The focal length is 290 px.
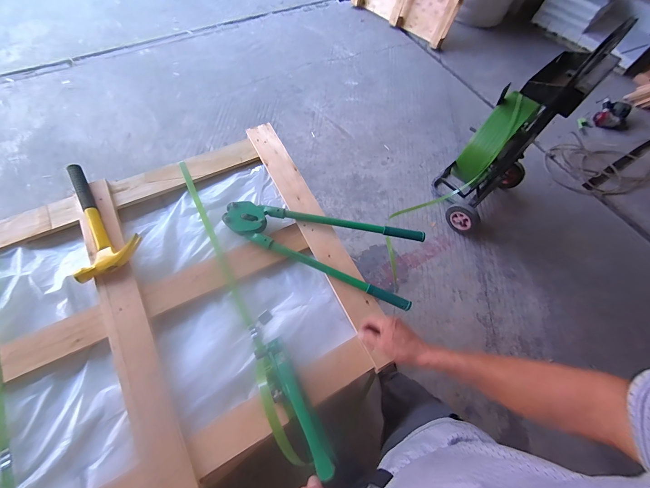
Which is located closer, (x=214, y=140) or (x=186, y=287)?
(x=186, y=287)

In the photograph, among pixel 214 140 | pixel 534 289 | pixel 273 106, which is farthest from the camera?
pixel 273 106

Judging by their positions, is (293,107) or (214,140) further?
(293,107)

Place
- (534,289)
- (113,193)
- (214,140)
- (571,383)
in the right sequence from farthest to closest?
(214,140) > (534,289) > (113,193) > (571,383)

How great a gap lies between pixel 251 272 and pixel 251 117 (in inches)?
70.66

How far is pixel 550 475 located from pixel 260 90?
8.794ft

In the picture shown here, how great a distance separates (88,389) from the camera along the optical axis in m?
0.595

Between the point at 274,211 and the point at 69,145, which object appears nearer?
the point at 274,211

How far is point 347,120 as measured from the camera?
219.1 centimetres

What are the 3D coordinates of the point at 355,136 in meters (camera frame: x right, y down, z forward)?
(0.224, -0.799, 2.112)

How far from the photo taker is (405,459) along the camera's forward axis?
476 mm

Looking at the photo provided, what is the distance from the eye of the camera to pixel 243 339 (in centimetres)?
65.5

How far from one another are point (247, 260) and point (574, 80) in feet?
4.372

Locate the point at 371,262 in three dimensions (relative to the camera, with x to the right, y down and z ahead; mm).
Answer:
(264, 103, 1601)

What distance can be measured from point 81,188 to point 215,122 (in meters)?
1.573

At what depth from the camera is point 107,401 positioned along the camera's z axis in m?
0.594

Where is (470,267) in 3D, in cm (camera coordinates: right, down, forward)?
(84.0, 13.8, 165.2)

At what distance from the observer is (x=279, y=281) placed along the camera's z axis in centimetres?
72.7

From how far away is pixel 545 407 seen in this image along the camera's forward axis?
39.4cm

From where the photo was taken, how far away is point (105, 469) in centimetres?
55.4

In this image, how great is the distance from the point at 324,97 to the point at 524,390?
243.2 centimetres

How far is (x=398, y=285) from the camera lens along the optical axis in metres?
1.559

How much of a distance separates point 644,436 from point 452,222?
162.1 cm
